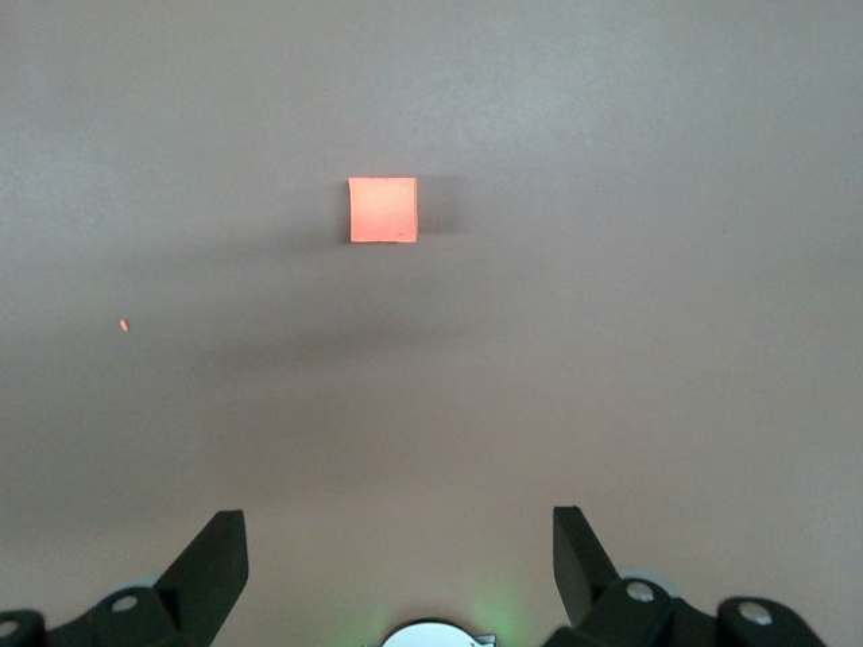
Question: Set the gripper width for the orange block at (x=382, y=201): how wide is it? Answer in a sentence.
Answer: I'd say 6.3 centimetres.

Question: How far from the camera would you say the orange block at (x=382, y=201) is? Answer in a sentence.
Answer: The orange block at (x=382, y=201) sits about 49.8 centimetres away.

